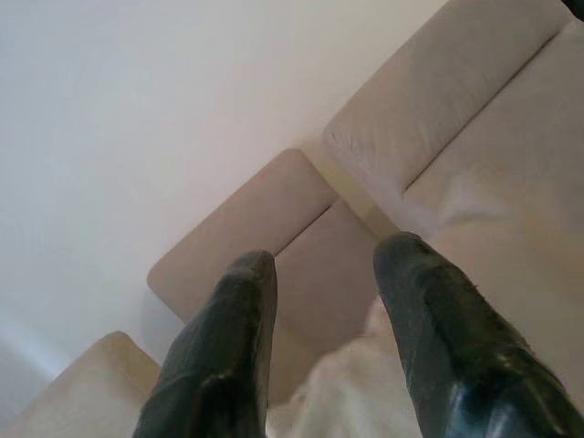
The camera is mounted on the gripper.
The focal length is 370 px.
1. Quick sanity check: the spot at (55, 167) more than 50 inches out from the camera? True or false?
False.
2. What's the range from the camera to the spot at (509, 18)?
~89.6 centimetres.
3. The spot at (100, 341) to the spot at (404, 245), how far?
~70.3 centimetres.
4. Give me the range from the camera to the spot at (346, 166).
~77.3 centimetres.
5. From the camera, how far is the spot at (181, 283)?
~88.9 centimetres.
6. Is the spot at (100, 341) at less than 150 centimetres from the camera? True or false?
True.
